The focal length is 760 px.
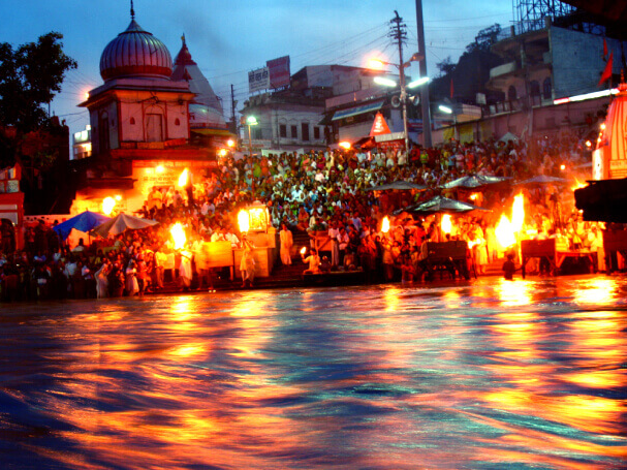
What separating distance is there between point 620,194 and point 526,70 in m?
38.2

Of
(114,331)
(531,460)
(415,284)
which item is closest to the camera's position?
(531,460)

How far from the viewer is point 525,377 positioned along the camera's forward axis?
7117 mm

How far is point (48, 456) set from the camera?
4.89 m

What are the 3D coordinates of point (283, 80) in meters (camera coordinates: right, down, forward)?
(-2.61, -13.49, 66.22)

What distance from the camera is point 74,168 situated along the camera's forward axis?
3917cm

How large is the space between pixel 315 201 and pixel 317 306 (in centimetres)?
1342

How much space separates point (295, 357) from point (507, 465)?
4630 millimetres

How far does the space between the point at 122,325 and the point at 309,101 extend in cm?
5296

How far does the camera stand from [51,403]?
6.63 metres

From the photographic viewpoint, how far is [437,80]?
6249 centimetres

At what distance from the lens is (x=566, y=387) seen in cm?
658

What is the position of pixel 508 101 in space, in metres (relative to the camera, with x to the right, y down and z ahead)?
(11.72, -8.00, 45.92)

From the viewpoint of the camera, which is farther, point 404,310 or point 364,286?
point 364,286

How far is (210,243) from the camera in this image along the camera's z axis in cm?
2546

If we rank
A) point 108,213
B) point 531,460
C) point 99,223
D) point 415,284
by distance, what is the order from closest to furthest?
1. point 531,460
2. point 415,284
3. point 99,223
4. point 108,213

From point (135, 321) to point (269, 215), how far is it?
12817mm

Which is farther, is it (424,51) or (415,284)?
(424,51)

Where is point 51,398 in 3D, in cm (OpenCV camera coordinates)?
(-238, 148, 685)

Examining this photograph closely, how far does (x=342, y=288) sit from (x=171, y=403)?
15.6 m

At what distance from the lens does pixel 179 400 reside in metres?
6.81

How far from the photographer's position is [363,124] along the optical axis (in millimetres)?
55288

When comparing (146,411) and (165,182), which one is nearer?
(146,411)
